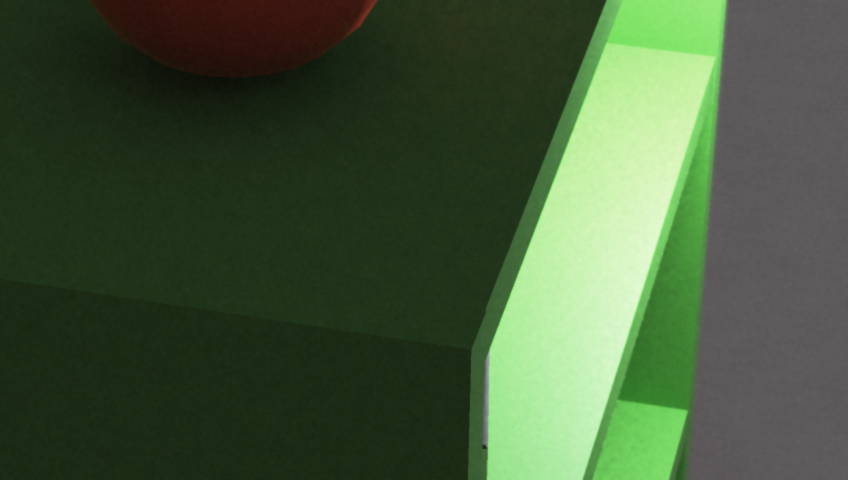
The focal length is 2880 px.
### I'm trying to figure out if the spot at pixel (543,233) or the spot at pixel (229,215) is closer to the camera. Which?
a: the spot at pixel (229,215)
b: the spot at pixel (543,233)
a

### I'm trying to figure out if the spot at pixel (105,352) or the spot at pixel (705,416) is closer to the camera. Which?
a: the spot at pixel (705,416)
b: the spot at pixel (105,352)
b

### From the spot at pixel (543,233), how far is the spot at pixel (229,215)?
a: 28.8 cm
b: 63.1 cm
a

